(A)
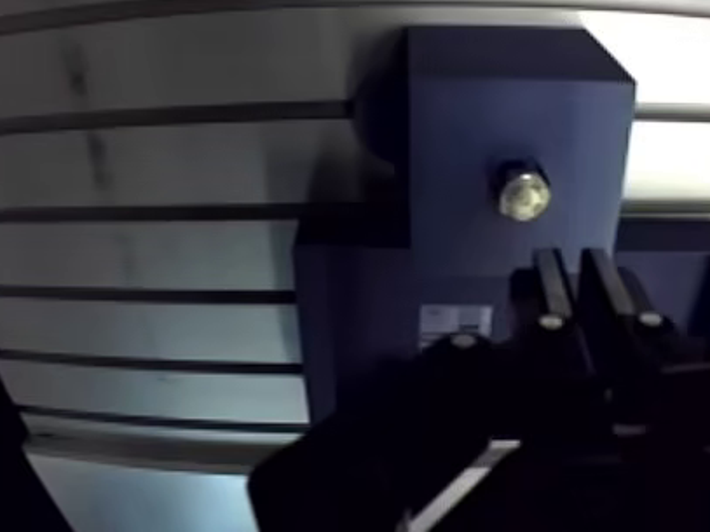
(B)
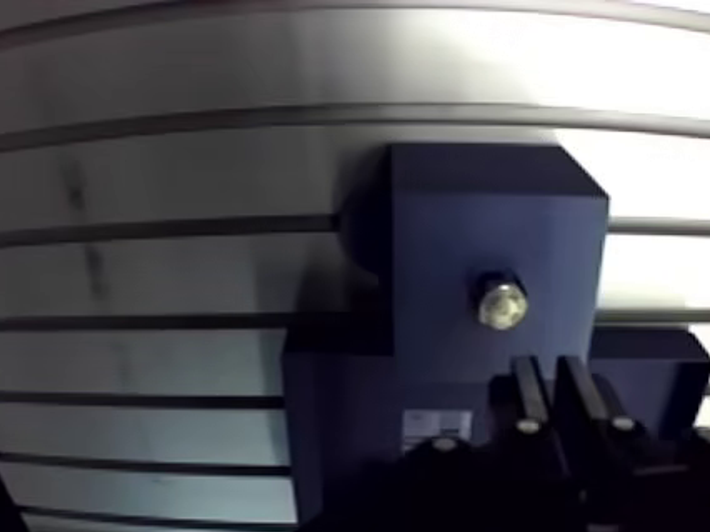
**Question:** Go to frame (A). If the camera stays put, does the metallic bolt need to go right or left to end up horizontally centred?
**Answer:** Left

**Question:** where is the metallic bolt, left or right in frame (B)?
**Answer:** Right

